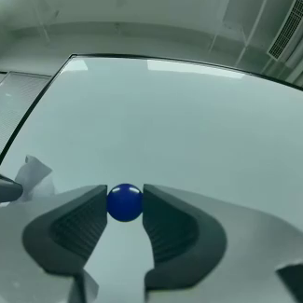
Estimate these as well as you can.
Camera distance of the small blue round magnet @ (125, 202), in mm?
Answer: 116 millimeters
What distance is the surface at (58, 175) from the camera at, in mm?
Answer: 261 millimeters
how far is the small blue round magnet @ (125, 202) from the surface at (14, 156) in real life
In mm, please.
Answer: 345 millimeters
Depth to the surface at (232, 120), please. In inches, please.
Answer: 12.2 inches
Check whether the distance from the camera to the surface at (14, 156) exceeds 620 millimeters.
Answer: no
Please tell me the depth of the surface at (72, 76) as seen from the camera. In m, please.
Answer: 0.347 meters
